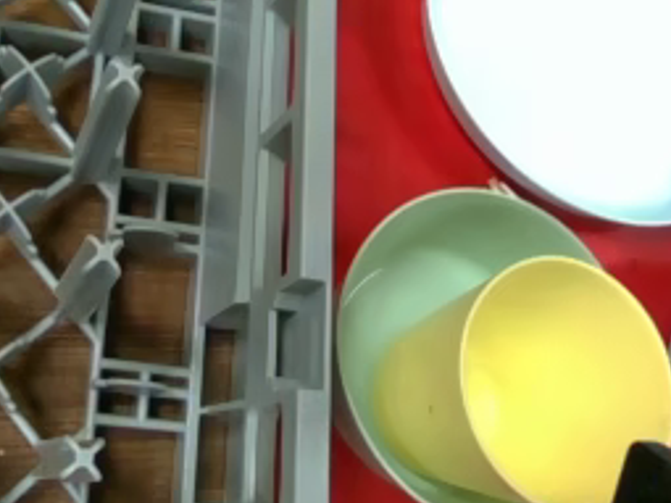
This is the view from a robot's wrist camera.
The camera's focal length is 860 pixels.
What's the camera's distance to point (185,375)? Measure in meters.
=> 0.303 m
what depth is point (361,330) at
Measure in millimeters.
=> 343 mm
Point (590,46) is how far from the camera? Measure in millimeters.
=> 430 mm
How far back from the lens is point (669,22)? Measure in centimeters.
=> 45.3 cm
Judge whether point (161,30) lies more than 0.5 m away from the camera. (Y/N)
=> N
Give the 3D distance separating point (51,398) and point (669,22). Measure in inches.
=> 13.9 in
